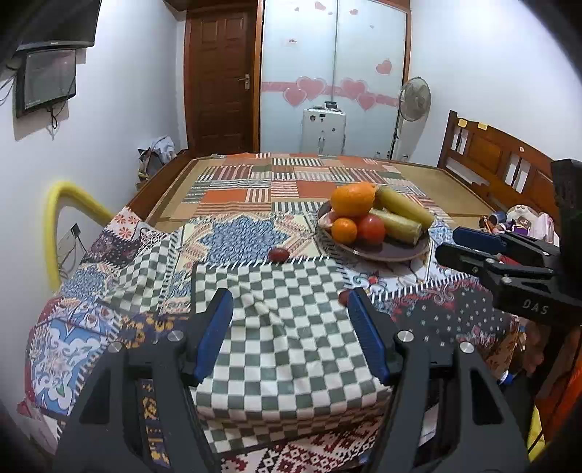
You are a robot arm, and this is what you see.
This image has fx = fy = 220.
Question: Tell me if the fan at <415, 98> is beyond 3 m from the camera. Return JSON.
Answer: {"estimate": false}

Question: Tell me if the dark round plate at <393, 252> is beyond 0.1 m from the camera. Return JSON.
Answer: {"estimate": true}

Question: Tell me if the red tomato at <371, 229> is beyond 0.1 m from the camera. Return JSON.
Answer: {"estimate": true}

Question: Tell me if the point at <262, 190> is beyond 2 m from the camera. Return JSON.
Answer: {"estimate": false}

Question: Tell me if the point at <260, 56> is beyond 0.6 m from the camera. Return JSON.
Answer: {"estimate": true}

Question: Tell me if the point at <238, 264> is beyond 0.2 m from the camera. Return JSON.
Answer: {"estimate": true}

